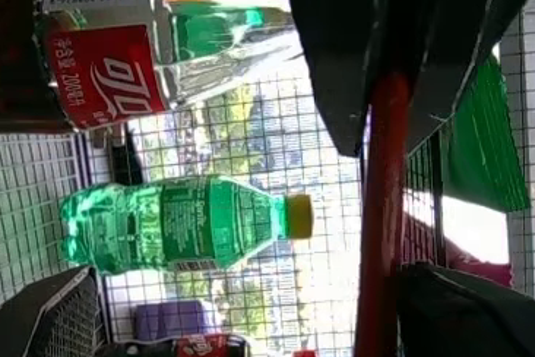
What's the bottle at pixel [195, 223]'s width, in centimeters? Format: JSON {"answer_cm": 5.7}
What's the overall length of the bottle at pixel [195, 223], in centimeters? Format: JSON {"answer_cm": 15.6}
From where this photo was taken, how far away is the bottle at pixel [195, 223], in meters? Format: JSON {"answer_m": 0.352}
